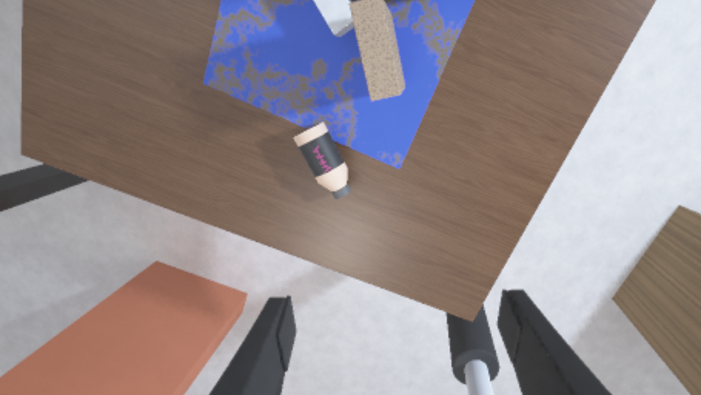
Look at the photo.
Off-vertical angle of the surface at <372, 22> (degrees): 90 degrees
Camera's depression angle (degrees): 70 degrees
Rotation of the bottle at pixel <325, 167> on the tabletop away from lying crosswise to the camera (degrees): 62 degrees
